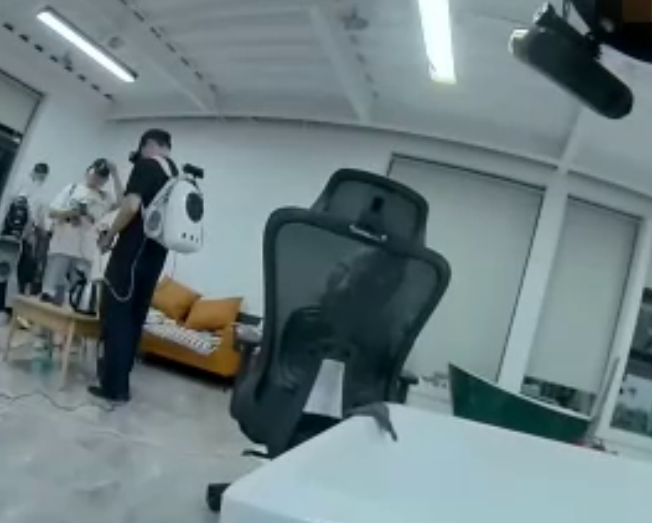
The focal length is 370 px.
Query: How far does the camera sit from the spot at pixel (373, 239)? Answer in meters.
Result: Its depth is about 1.00 m.
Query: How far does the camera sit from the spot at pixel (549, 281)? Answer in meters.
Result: Its depth is about 3.03 m.
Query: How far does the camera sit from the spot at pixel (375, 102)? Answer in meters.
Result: Its depth is about 3.73 m.
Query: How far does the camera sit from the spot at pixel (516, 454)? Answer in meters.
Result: Its depth is about 0.73 m.
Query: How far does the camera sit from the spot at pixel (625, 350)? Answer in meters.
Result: Its depth is about 2.54 m.
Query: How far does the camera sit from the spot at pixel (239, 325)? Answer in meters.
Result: Its depth is about 3.30 m.
